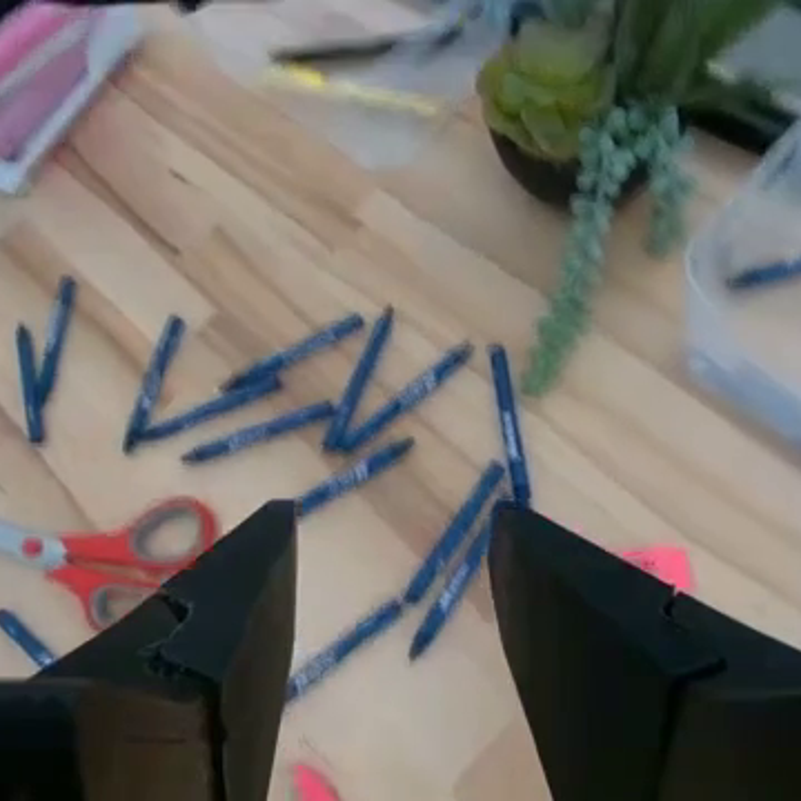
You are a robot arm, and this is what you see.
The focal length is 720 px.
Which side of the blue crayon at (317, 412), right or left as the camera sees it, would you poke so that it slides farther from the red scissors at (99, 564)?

left

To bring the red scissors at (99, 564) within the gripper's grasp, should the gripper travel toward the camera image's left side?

yes

